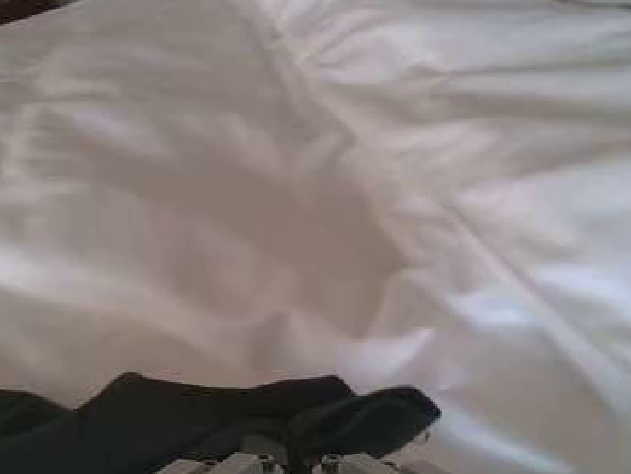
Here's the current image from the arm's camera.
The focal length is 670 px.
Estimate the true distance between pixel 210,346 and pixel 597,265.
about 20.1 cm
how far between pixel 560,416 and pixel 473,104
about 22.2 cm
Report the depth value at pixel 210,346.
about 37.2 cm
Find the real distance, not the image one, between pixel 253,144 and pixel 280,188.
about 7.3 cm
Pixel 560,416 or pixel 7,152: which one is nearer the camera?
pixel 560,416
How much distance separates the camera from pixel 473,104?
about 43.6 cm
